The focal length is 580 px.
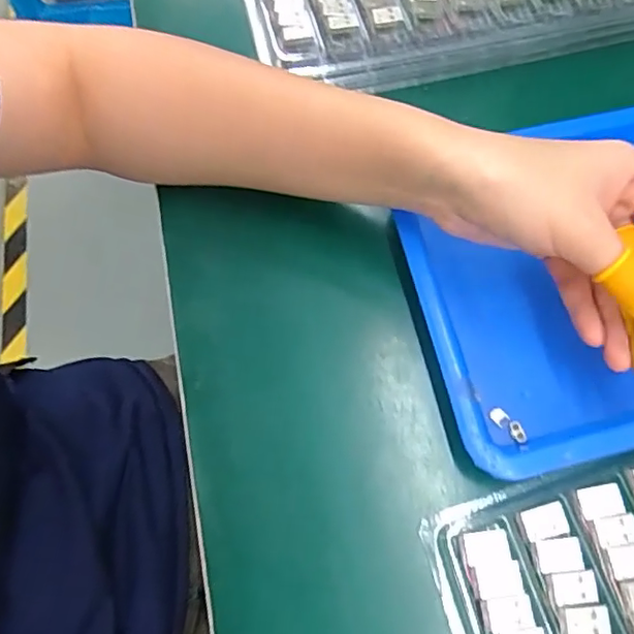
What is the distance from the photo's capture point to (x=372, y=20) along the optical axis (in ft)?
1.13

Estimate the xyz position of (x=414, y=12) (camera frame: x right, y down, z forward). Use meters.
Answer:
(0.062, -0.193, 0.345)

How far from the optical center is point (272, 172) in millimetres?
289

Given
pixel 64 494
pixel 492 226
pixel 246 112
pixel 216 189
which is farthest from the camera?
pixel 64 494

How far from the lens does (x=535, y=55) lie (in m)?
0.35

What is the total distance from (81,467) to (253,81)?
0.26 meters

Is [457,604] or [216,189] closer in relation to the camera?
[457,604]

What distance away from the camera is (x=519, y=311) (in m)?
0.30

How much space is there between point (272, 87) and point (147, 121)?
0.07m

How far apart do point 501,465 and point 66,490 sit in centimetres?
26.0

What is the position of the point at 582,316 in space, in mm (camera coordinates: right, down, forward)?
(116, 0, 242)

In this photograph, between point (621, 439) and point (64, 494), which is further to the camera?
point (64, 494)

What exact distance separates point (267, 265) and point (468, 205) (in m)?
0.13

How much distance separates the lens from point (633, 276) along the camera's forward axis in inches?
8.39

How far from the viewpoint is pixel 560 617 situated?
0.794 ft

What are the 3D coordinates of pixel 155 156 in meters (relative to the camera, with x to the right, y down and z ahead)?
(-0.084, -0.086, 0.312)

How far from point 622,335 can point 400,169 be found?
117 millimetres

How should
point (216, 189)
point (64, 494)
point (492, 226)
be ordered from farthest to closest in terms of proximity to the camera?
1. point (64, 494)
2. point (216, 189)
3. point (492, 226)

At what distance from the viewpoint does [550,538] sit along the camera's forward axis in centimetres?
25.3

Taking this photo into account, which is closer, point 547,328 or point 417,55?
point 547,328

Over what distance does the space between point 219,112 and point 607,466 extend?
248mm

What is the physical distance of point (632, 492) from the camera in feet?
0.84

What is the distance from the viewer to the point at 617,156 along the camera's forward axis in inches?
8.97
